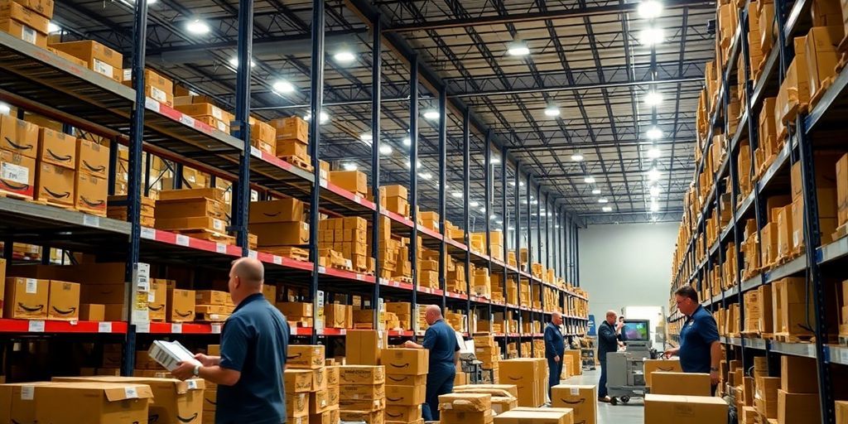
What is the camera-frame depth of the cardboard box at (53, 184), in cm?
564.1
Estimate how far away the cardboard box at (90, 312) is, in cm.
602.1
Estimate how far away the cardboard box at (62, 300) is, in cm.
575.4
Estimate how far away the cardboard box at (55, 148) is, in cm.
568.8
